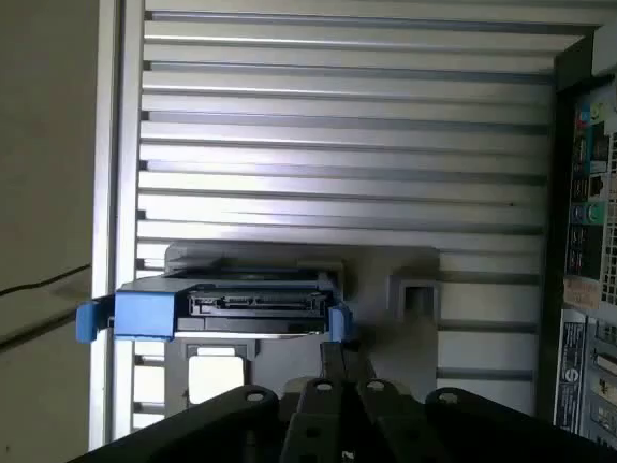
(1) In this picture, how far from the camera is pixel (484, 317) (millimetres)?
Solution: 338 mm
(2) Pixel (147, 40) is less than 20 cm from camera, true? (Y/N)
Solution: N
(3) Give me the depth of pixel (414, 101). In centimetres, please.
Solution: 33.6 cm
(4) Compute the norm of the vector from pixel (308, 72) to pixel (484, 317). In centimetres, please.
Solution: 24.0 cm
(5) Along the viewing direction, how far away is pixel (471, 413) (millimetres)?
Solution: 102 mm
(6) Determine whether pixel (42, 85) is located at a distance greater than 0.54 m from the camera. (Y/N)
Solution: Y
